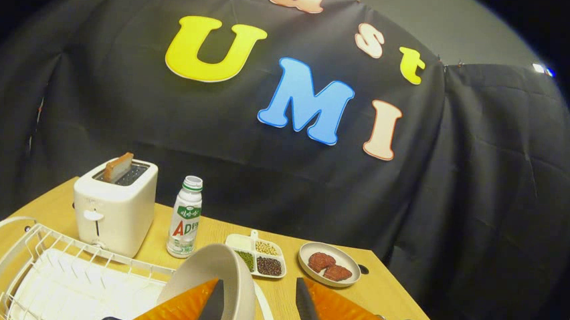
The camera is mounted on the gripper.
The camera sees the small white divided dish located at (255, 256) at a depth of 432 mm.
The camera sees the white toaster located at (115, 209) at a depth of 248 mm.
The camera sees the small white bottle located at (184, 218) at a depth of 339 mm.
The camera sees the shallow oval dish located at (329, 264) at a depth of 492 mm.
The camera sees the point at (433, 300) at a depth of 625 mm.
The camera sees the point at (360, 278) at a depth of 487 mm.
